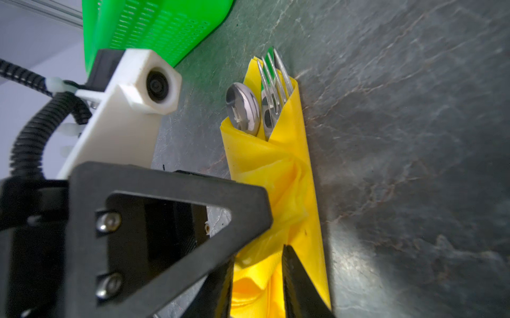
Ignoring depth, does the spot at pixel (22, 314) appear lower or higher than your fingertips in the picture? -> The spot at pixel (22, 314) is lower in the picture.
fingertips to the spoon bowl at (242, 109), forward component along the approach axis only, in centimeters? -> 8.4 cm along the approach axis.
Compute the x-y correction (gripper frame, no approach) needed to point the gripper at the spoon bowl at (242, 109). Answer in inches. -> The gripper should go 0.4 in to the left and 2.0 in up.
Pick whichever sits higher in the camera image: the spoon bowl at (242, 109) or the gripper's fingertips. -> In the camera image, the spoon bowl at (242, 109) appears higher than the gripper's fingertips.
